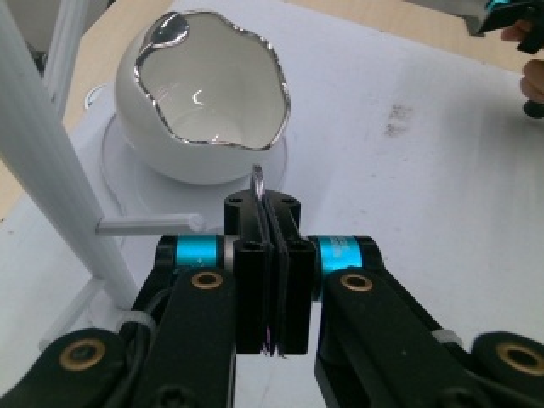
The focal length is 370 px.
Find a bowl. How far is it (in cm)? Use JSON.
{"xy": [201, 87], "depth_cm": 32.2}
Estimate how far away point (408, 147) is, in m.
0.370
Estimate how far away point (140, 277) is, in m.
0.268
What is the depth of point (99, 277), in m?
0.192
